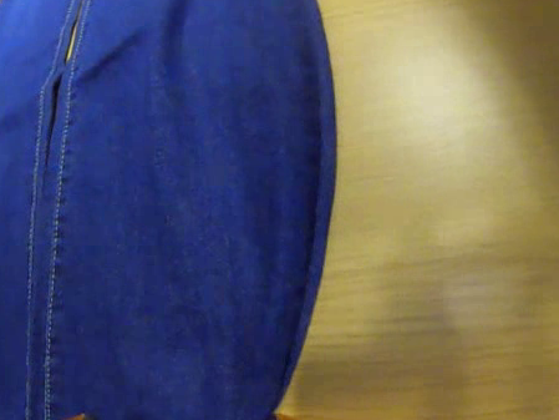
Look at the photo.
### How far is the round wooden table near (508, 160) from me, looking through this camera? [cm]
13.5

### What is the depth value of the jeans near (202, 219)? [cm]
16.7

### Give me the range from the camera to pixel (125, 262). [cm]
17.9

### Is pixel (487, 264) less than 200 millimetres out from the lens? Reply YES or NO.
YES

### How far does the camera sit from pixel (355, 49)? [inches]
6.6

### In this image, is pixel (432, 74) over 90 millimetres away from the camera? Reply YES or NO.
YES

